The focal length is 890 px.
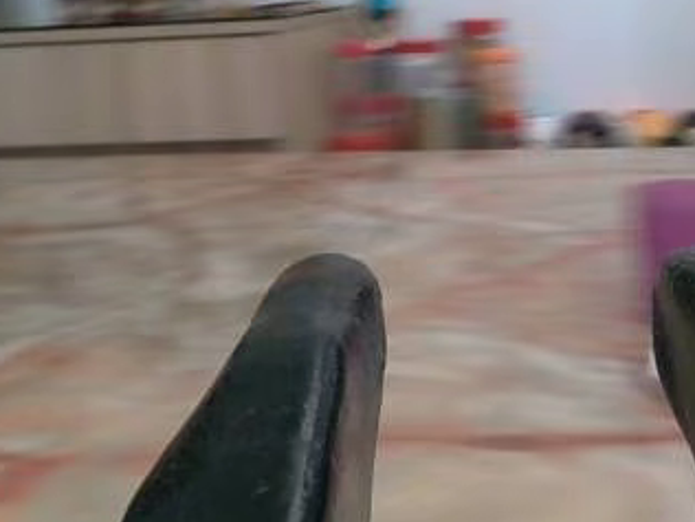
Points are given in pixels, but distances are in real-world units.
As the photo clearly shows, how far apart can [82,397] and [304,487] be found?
1.412 ft

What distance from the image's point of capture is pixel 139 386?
0.47m

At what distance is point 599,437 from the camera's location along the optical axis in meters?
0.39

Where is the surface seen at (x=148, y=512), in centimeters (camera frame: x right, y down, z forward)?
(-1.4, 1.7, 6.4)

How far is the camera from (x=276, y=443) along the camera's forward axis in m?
0.06

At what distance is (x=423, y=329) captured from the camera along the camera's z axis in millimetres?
518

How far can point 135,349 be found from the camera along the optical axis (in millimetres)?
520

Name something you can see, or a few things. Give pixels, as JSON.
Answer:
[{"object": "cup", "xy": [691, 232]}]

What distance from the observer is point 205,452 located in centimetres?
6.6

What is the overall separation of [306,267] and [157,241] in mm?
716

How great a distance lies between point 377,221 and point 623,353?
360mm

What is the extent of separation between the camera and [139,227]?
32.81 inches

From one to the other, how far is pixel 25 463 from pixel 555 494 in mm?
231

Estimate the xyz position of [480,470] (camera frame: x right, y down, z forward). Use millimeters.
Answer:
(55, 86, 370)

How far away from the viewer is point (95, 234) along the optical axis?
0.83 metres
